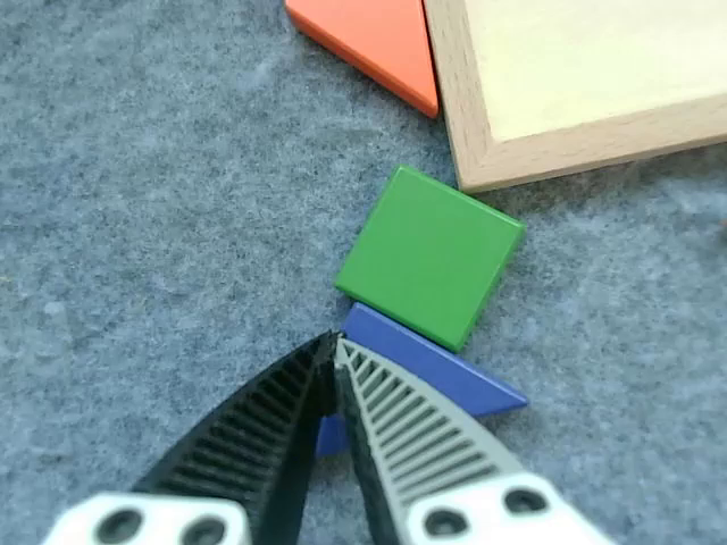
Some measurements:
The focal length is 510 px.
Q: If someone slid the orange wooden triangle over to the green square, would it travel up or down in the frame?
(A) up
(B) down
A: B
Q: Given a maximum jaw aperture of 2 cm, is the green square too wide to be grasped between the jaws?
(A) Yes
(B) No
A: A
